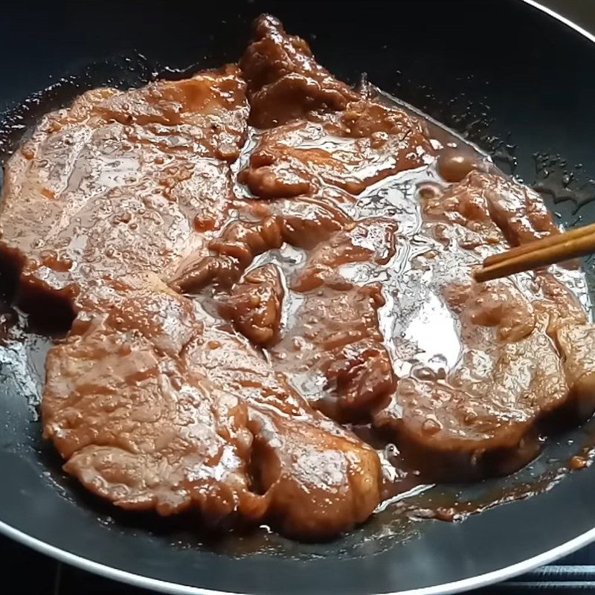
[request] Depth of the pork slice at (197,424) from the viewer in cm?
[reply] 43.3 cm
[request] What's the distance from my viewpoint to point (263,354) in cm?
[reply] 47.4 cm
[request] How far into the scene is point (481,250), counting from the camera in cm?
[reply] 51.6 cm
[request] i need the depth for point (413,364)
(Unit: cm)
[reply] 47.9 cm
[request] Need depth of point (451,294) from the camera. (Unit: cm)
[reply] 49.9 cm
